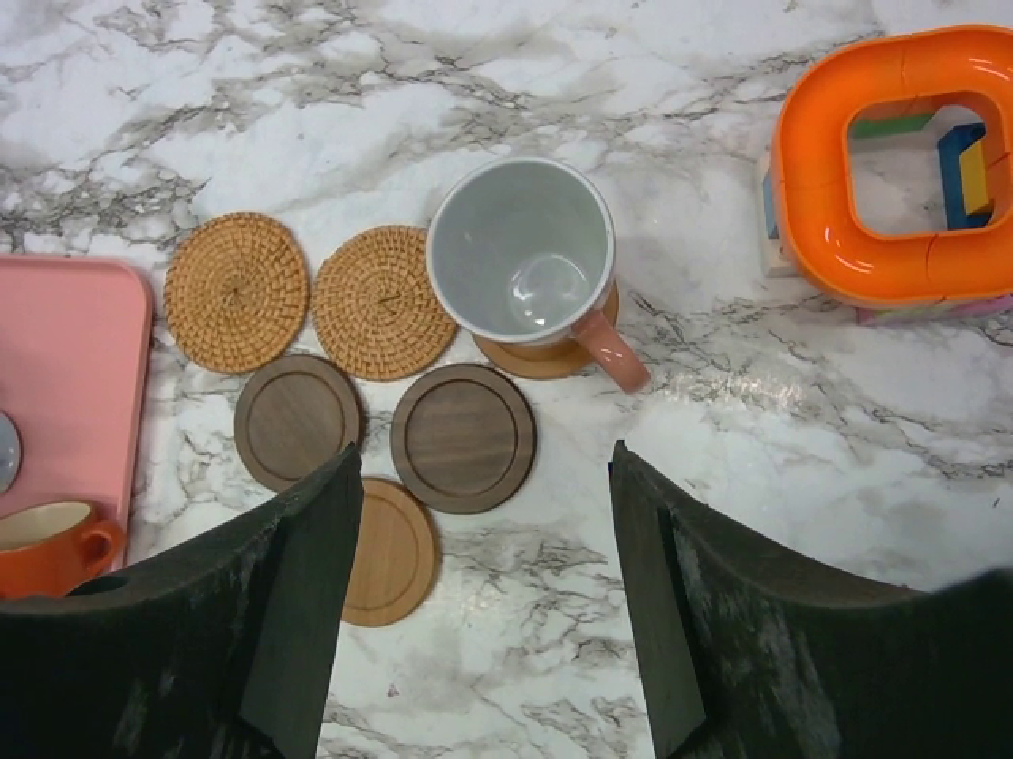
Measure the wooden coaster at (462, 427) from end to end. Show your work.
Physical size: about 8.7 cm
Endpoints: (463, 366), (463, 513)
Apparent size = 513 - 366 = 147 px
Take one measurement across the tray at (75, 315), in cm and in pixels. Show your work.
Physical size: about 16.9 cm
Endpoints: (75, 258), (75, 498)
Apparent size = 498 - 258 = 240 px
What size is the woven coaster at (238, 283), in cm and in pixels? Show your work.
Physical size: about 10.6 cm
Endpoints: (236, 214), (236, 372)
Apparent size = 372 - 214 = 158 px
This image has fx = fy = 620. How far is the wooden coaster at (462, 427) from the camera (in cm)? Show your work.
Distance from the camera = focal length * physical size / apparent size = 620 * 8.7 / 147 = 36.7 cm
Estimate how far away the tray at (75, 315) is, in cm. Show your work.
Distance from the camera = focal length * physical size / apparent size = 620 * 16.9 / 240 = 43.7 cm
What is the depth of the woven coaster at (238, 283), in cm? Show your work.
Distance from the camera = focal length * physical size / apparent size = 620 * 10.6 / 158 = 41.6 cm
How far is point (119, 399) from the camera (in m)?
0.424
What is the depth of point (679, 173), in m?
0.361
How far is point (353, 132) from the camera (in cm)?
40.5
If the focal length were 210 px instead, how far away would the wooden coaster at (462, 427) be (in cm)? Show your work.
Distance from the camera = focal length * physical size / apparent size = 210 * 8.7 / 147 = 12.4 cm
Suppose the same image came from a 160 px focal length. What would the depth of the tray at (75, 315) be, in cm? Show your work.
Distance from the camera = focal length * physical size / apparent size = 160 * 16.9 / 240 = 11.3 cm
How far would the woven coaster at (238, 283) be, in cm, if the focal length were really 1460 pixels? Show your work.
Distance from the camera = focal length * physical size / apparent size = 1460 * 10.6 / 158 = 97.9 cm
